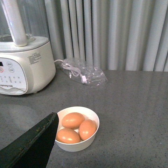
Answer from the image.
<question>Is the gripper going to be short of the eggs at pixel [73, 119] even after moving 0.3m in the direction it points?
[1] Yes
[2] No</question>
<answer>2</answer>
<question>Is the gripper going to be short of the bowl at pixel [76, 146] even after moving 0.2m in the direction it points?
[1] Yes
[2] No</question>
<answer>2</answer>
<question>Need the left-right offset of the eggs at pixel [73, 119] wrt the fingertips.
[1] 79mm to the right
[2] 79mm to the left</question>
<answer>2</answer>
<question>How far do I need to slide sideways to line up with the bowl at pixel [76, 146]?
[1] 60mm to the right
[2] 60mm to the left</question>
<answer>2</answer>
